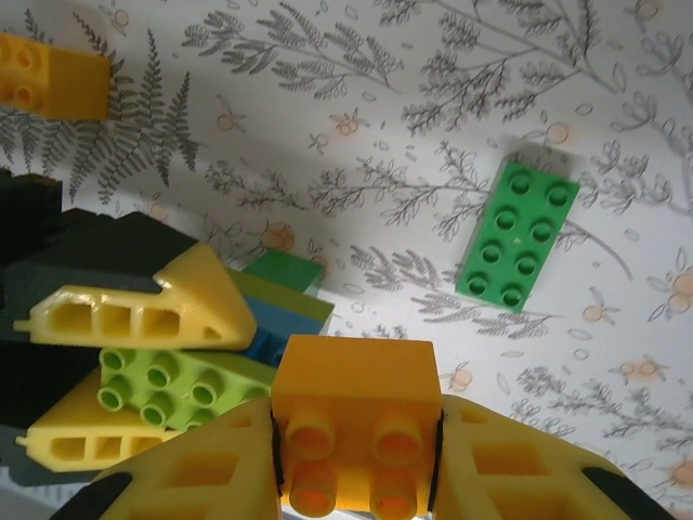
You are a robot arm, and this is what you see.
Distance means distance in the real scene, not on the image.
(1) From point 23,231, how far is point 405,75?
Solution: about 6 inches
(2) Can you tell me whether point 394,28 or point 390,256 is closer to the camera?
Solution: point 394,28
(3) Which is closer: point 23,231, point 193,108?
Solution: point 23,231
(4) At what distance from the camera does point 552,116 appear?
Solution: about 7 inches
